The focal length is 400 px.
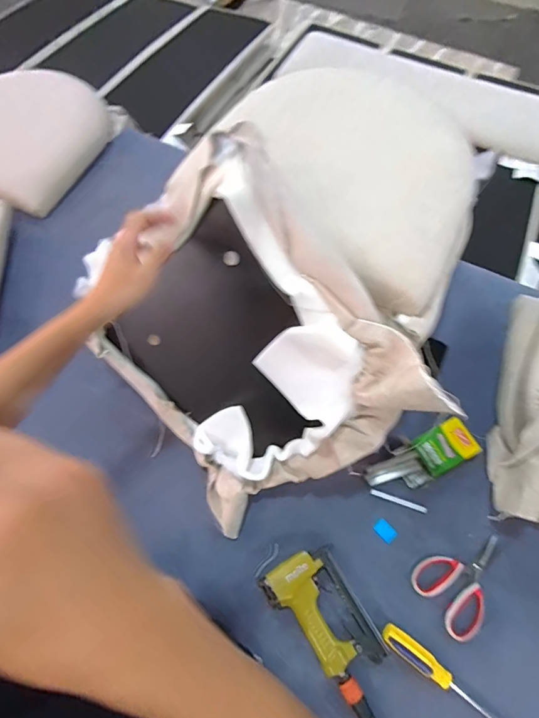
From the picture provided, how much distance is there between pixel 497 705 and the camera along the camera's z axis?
60.8 centimetres

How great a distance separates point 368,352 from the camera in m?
0.540

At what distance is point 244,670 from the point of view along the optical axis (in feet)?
0.715

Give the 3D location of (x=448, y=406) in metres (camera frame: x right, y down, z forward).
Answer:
(0.236, 0.063, 0.522)

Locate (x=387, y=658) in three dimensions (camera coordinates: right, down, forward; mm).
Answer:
(184, 470, 622)

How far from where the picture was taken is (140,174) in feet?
3.856

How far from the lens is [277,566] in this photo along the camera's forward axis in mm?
683

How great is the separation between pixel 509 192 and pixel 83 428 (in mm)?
1634

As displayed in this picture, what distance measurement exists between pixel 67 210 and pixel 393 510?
1.091 meters

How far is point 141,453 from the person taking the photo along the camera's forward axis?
2.524 feet

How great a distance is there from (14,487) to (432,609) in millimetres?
727

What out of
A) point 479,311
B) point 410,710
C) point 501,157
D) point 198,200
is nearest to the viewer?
point 198,200

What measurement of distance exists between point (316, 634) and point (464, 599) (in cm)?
25.9

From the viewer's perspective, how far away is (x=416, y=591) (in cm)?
67.2

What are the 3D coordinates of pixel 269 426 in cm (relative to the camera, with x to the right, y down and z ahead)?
(-0.1, 11.5, 67.7)

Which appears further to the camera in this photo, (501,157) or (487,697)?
(501,157)

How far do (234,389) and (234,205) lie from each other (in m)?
0.311

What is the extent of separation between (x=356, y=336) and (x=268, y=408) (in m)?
0.221

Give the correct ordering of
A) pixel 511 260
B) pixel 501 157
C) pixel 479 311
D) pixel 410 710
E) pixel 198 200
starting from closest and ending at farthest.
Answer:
pixel 198 200 → pixel 410 710 → pixel 479 311 → pixel 511 260 → pixel 501 157

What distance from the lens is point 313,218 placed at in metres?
0.540

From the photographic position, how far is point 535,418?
2.162 feet

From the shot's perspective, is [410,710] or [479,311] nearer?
[410,710]

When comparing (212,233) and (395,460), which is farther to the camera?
(395,460)
